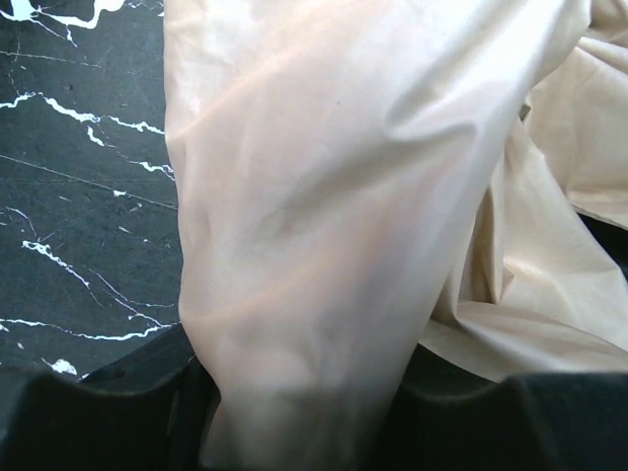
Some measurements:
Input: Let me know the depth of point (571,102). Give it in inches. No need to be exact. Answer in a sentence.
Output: The scene depth at point (571,102) is 5 in.
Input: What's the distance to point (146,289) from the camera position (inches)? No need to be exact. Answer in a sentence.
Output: Point (146,289) is at a depth of 6 in.
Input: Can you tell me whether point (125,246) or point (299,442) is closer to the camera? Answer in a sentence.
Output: In the comparison between point (125,246) and point (299,442), the closer to the camera is point (299,442).
